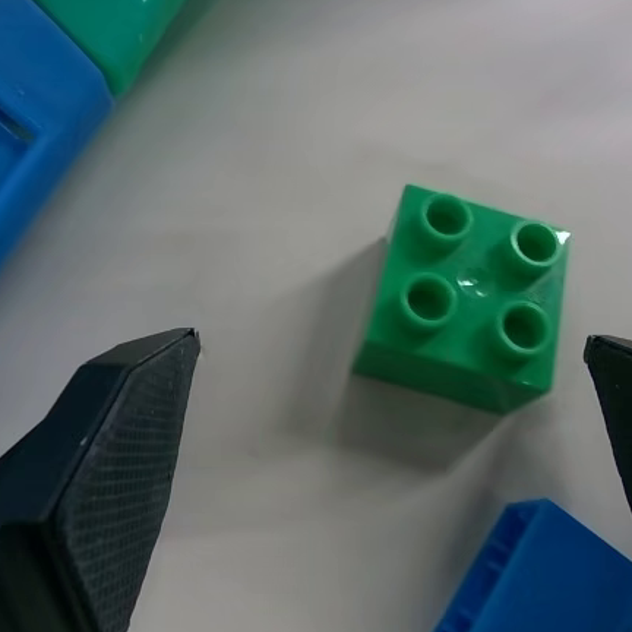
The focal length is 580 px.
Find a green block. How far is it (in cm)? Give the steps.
Location: (470, 293)
Endpoints: (445, 399), (499, 209)
Span in pixels = sqrt((499 - 445)**2 + (399 - 209)**2) = 198 px
Real span ~ 3.8 cm
Distance = focal length * real span / span in pixels = 580 * 3.8 / 198 = 11.1 cm
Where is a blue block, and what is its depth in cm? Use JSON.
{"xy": [528, 597], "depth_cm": 9.1}
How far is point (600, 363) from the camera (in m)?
0.099
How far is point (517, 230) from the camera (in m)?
0.104
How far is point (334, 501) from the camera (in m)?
0.108
